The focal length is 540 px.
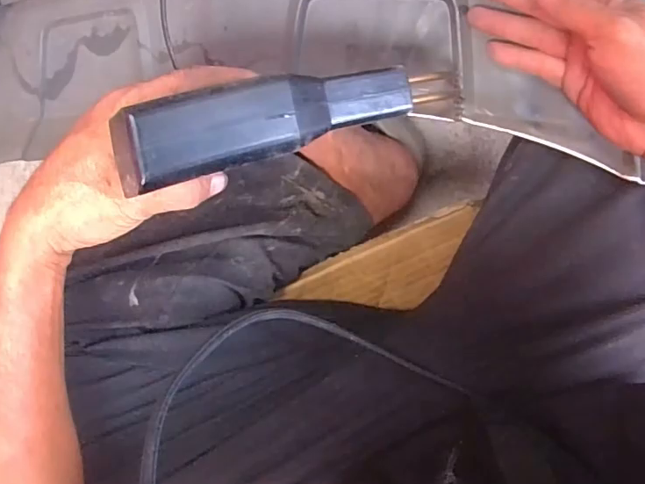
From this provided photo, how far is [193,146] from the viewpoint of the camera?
243 mm

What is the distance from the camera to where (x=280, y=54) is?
1.223 feet

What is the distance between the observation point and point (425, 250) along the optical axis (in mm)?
505

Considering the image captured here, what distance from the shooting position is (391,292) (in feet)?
1.707

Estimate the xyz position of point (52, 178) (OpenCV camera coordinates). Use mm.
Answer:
(-148, -34, 263)

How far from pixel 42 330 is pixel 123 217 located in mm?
80

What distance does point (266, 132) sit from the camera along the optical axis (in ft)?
0.840

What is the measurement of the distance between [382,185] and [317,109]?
0.796 ft

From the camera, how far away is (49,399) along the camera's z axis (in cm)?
27.6

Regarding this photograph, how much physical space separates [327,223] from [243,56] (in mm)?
168

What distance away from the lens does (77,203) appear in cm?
26.4

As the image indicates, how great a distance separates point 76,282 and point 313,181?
8.85 inches

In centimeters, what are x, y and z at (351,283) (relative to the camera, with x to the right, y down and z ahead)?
(2.7, 3.9, 51.0)

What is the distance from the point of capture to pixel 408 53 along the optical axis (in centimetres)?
35.6

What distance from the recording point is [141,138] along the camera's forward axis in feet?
0.769

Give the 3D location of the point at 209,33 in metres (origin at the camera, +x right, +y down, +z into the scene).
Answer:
(-0.093, -0.154, 0.380)
